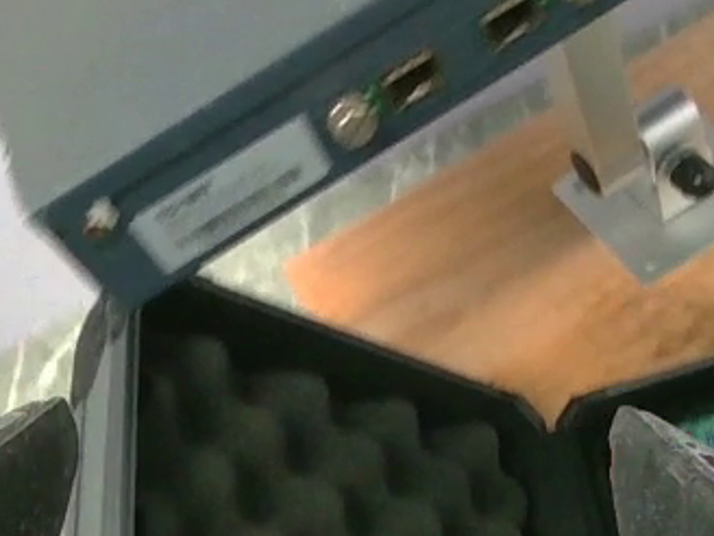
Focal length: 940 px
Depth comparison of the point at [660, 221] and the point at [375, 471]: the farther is the point at [660, 221].
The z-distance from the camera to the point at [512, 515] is 40.9 cm.
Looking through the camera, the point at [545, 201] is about 57.7 cm away.
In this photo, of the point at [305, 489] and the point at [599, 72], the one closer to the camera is the point at [305, 489].
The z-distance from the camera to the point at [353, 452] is 37.5 cm.
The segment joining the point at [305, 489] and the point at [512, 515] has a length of 11.1 cm.
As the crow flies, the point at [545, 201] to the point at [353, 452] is 25.9 cm.
